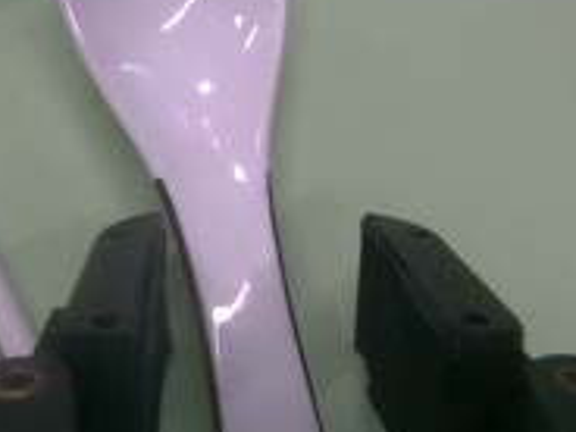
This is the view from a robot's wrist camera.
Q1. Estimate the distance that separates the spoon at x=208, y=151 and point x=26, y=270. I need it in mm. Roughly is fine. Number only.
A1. 37

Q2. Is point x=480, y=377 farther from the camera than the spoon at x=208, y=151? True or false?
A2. False.

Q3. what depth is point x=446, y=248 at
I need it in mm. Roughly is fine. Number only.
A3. 89

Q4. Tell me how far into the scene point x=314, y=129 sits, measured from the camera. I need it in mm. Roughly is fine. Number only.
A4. 133

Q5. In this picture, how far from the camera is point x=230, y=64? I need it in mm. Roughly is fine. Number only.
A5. 124

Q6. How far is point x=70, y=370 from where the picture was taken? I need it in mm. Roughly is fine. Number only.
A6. 67

